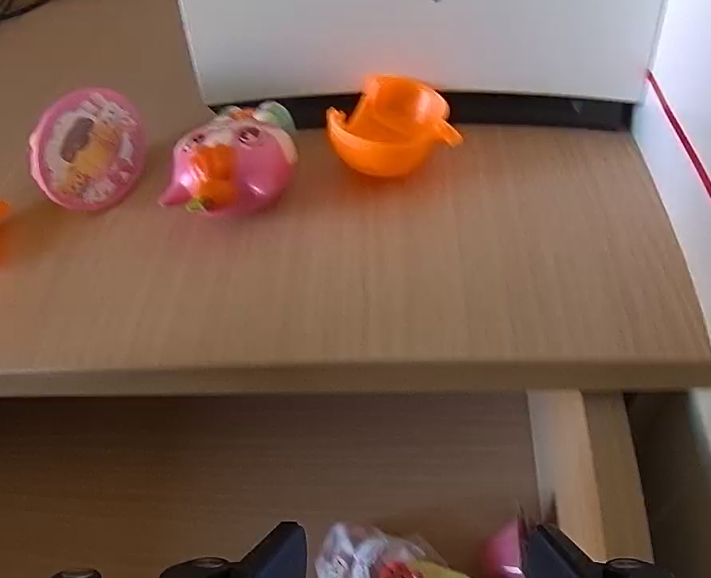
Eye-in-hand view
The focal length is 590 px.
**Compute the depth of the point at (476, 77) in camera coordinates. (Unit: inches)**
Roughly 11.2 in.

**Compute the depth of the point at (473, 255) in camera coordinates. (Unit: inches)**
Roughly 9.1 in.

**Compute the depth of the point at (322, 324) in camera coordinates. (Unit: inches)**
Roughly 8.5 in.

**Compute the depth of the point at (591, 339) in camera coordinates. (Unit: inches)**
Roughly 8.0 in.

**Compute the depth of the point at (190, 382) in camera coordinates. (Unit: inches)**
Roughly 8.4 in.

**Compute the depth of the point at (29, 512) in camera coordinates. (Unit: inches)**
Roughly 11.7 in.

